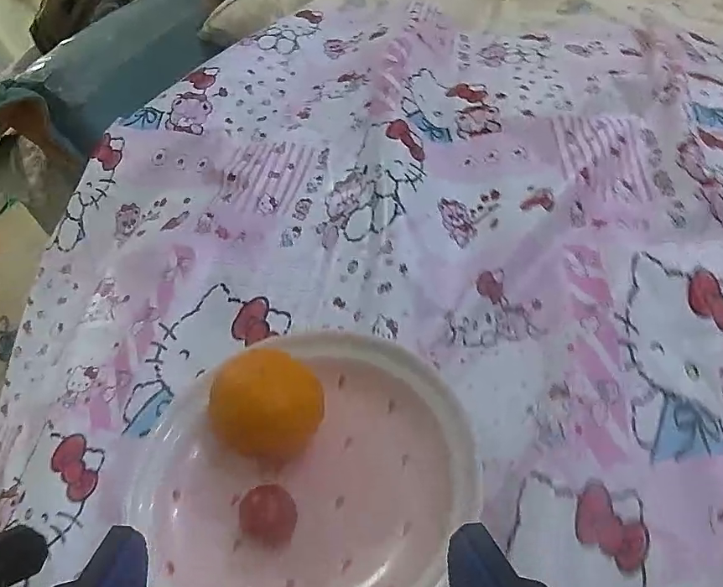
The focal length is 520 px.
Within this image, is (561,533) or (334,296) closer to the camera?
(561,533)

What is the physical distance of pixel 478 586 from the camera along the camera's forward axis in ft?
0.29

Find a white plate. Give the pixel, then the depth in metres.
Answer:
[444,396], 0.265 metres

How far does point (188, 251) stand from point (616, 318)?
0.32 metres

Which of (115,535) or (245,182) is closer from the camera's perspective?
(115,535)

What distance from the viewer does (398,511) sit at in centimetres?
24.6

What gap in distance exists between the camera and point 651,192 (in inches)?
13.76

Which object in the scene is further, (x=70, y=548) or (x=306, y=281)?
(x=306, y=281)

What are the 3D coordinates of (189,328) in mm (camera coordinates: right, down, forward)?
(-126, 23, 366)

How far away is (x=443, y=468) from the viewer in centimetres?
24.7

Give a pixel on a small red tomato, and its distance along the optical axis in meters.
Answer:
(268,513), 0.240 meters

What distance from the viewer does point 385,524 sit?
24.3cm

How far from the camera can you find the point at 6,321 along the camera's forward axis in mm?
1408

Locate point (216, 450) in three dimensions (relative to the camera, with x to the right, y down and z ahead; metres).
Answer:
(-0.087, 0.093, 0.292)

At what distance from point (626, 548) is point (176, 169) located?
0.49m

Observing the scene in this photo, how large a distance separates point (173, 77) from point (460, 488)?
2.118ft

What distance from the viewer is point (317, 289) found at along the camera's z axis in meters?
0.37

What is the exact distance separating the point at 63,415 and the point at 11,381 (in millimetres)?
153

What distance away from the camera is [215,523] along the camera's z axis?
0.857ft
